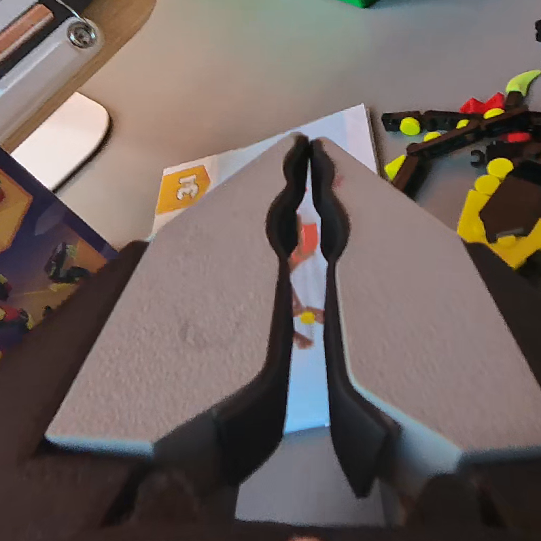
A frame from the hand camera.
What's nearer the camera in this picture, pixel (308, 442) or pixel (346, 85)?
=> pixel (308, 442)
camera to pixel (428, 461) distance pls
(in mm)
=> 68
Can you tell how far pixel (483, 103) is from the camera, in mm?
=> 210
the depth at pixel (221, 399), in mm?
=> 73
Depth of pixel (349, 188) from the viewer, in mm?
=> 107
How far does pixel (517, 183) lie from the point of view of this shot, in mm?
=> 164
